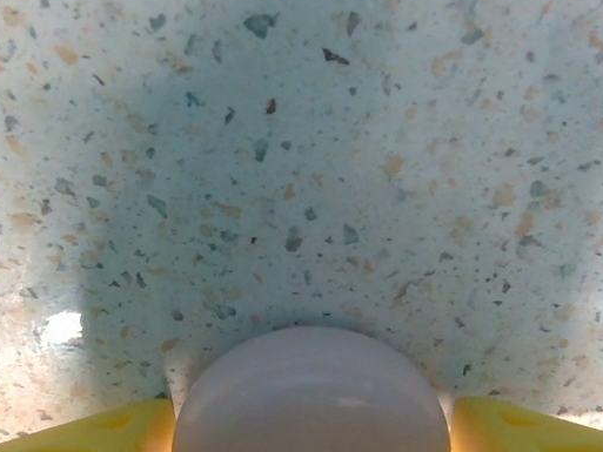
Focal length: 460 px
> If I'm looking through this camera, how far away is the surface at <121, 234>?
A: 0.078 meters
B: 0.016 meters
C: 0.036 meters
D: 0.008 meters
A: 0.078 meters
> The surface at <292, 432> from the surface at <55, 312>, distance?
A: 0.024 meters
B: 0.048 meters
B: 0.048 meters
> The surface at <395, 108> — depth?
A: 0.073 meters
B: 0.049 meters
A: 0.073 meters
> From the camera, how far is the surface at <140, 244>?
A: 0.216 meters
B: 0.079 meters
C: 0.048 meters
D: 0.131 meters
B: 0.079 meters
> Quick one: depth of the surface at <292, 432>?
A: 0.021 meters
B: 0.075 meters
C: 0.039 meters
B: 0.075 meters
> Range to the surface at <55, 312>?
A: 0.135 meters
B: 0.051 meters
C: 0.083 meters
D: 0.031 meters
C: 0.083 meters
